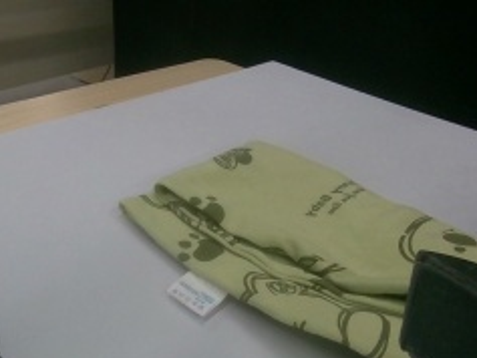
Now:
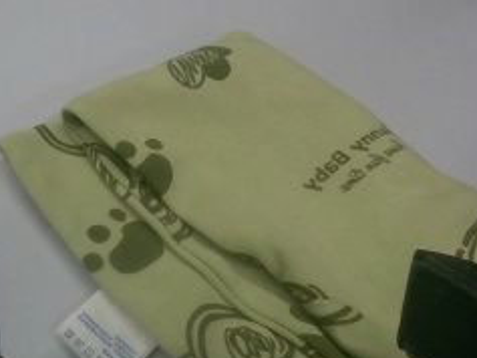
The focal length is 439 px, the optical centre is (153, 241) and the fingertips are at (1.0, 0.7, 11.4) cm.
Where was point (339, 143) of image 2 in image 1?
[323, 191]
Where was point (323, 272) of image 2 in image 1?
[321, 251]
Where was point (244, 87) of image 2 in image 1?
[262, 167]
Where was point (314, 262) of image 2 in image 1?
[316, 247]
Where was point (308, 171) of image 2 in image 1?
[307, 206]
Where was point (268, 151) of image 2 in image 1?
[281, 198]
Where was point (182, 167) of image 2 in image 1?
[229, 209]
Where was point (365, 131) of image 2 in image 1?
[339, 183]
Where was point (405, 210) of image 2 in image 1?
[368, 219]
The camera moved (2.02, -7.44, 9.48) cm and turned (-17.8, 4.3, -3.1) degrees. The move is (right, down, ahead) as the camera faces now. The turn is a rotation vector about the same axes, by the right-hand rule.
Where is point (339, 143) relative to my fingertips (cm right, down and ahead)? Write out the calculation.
In image 1: (323, 191)
Lens distortion: small
Corrected for the turn = (323, 191) rotated by (17.8, -4.3, 3.1) degrees = (305, 56)
Parallax in y = 56 − 143 = -87 px
Pixels from centre = 56 − 241 = -185 px
Depth = (focal length × move down − pixels from centre × move ahead) / parallax = (439 × (-7.44) − (-185) × 9.48) / (-87) = (-3266.16 − (-1753.8)) / (-87) = -1512.36 / (-87) = 17.4 cm
Right of the camera = (x − centre x) × depth / focal length = (339 − 153) × 17.4 / 439 = 7.4 cm
Down from the camera = (y − centre y) × depth / focal length = (143 − 241) × 17.4 / 439 = -3.9 cm
Offset = (right, down, depth) − fingertips = (7.4, -3.9, 17.4) − (1.0, 0.7, 11.4) = (6.4, -4.6, 6.0) cm
Between the fingers? no
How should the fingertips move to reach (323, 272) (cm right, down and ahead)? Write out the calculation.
In image 1: (321, 251)
Lens distortion: small
Corrected for the turn = (321, 251) rotated by (17.8, -4.3, 3.1) degrees = (293, 121)
Parallax in y = 121 − 272 = -151 px
Pixels from centre = 121 − 241 = -120 px
Depth = (focal length × move down − pixels from centre × move ahead) / parallax = (439 × (-7.44) − (-120) × 9.48) / (-151) = (-3266.16 − (-1137.6)) / (-151) = -2128.56 / (-151) = 14.1 cm
Right of the camera = (x − centre x) × depth / focal length = (323 − 153) × 14.1 / 439 = 5.5 cm
Down from the camera = (y − centre y) × depth / focal length = (272 − 241) × 14.1 / 439 = 1.0 cm
Offset = (right, down, depth) − fingertips = (5.5, 1.0, 14.1) − (1.0, 0.7, 11.4) = (4.5, 0.3, 2.7) cm
Between the fingers? no
